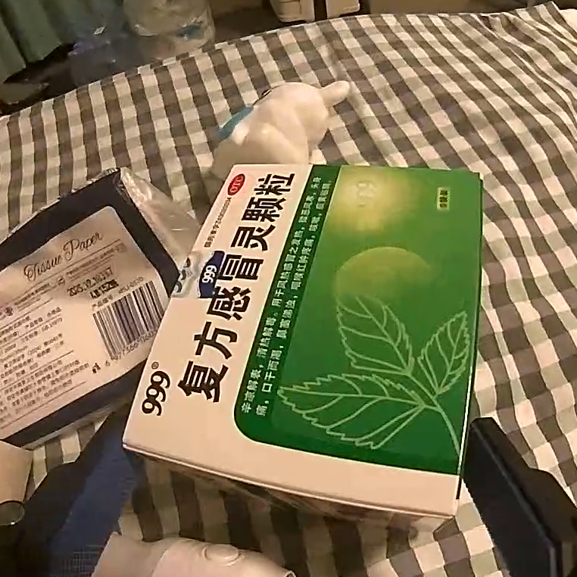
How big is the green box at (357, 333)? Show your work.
True span ≈ 7.3 cm
Edges: (165, 307), (477, 350)
Span in pixels = √((477 − 165)² + (350 − 307)²) = 315 px
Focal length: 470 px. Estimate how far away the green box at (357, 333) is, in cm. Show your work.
Distance from the camera = focal length × true span ÷ span in pixels = 470 × 7.3 ÷ 315 = 10.9 cm
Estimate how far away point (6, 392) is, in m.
0.14
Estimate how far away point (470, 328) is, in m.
0.10
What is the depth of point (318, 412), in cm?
9.3
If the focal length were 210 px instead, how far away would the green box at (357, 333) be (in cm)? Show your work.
Distance from the camera = focal length × true span ÷ span in pixels = 210 × 7.3 ÷ 315 = 4.9 cm
